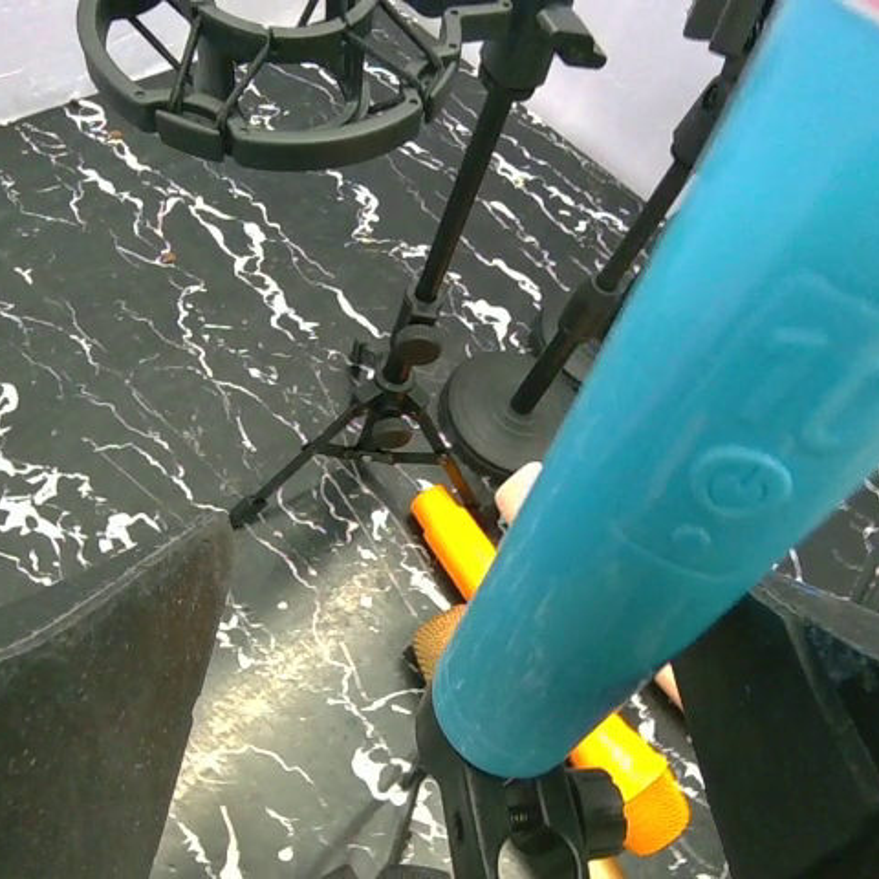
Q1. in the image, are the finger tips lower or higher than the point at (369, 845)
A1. Higher.

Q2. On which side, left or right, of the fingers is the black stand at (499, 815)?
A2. Right.

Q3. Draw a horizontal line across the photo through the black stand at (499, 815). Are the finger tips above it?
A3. Yes.

